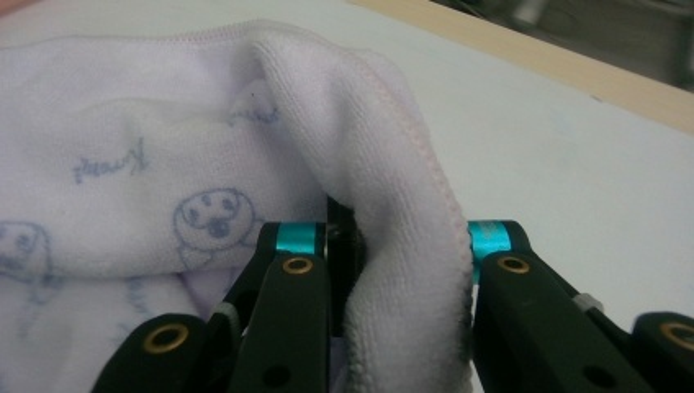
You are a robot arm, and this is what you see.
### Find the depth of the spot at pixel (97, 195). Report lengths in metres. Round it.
Maybe 0.13 m.

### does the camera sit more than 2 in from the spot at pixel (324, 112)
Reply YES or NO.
YES

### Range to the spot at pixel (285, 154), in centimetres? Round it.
Roughly 12 cm from the viewpoint.

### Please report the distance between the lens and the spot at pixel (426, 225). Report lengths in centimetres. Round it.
Depth: 8 cm.

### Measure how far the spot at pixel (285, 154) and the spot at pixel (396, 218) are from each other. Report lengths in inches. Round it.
I get 2 in.

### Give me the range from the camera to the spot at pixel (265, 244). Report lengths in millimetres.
Roughly 85 mm from the viewpoint.

